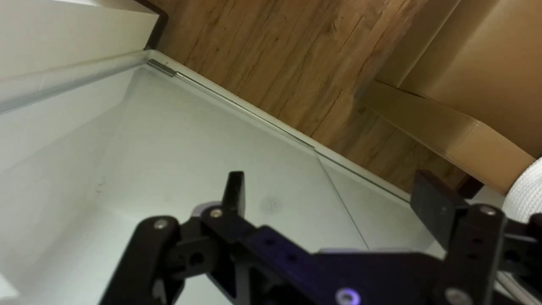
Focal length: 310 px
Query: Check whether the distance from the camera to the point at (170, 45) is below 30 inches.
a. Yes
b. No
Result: b
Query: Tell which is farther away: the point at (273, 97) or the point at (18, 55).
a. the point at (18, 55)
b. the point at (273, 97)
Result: b
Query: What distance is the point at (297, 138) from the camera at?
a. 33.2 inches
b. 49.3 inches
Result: b
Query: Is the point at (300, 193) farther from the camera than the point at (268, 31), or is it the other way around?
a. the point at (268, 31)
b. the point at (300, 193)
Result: a
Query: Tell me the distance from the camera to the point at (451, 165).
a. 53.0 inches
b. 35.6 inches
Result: a
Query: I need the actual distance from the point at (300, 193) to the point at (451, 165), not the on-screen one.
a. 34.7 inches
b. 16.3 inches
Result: a
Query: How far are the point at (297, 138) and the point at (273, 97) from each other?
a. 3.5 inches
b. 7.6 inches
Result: b
